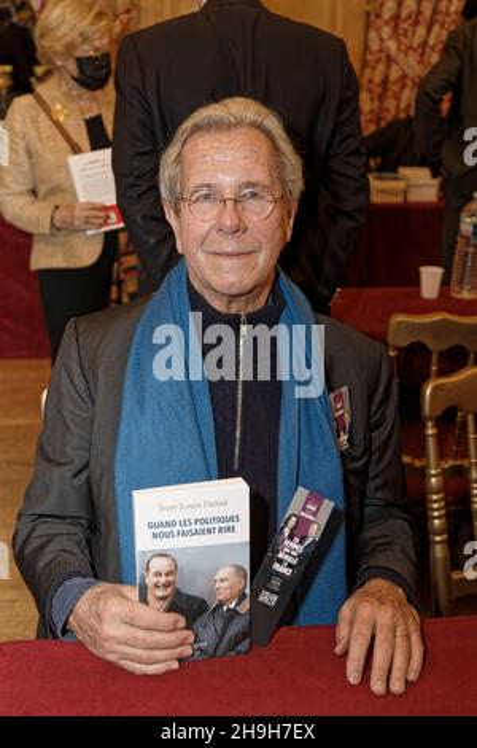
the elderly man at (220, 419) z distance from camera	2.31m
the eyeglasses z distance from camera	2.29m
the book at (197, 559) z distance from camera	1.89m
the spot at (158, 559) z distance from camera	1.88m
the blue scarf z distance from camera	2.24m
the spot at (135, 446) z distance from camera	2.25m
